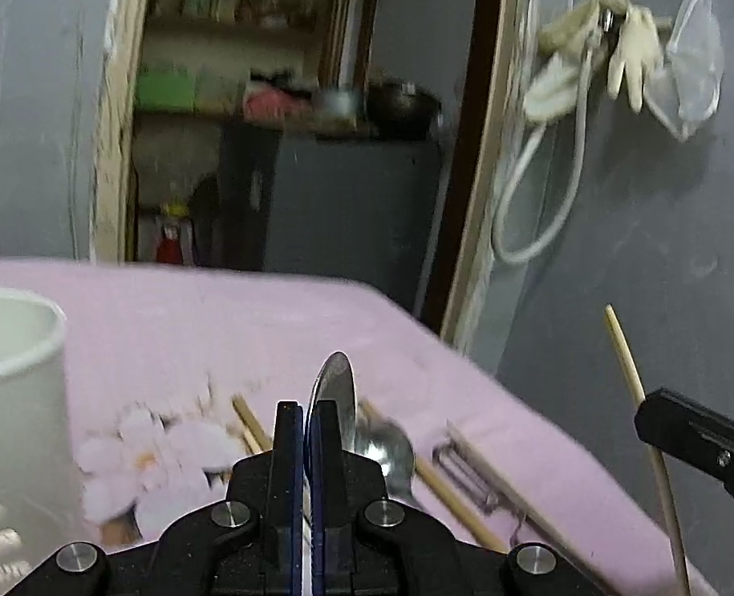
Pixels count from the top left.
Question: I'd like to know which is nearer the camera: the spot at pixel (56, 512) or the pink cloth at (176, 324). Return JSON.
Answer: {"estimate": "spot at pixel (56, 512)"}

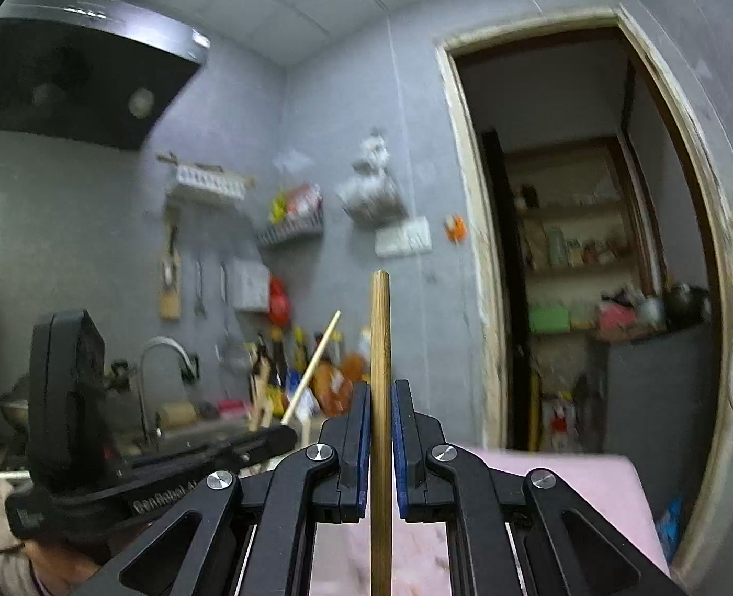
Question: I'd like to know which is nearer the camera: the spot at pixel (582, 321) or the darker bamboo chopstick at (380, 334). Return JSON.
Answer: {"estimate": "darker bamboo chopstick at (380, 334)"}

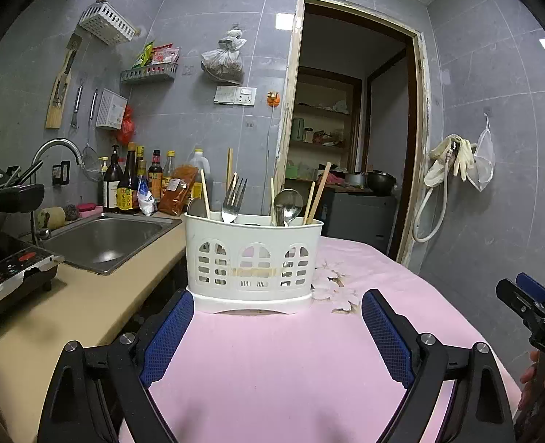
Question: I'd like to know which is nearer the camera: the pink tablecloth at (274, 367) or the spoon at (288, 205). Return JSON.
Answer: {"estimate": "pink tablecloth"}

